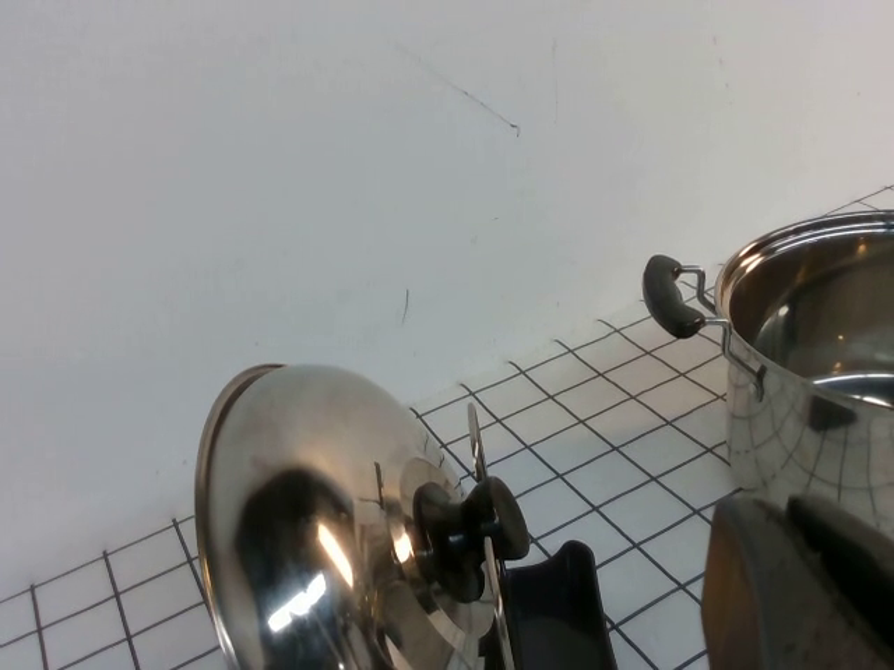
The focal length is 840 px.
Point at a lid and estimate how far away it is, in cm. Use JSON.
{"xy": [342, 543], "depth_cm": 33.3}
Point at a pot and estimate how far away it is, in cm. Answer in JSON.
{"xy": [802, 306], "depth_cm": 60.2}
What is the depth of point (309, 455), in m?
0.356
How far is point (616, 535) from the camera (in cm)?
54.9
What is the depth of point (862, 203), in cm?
87.5
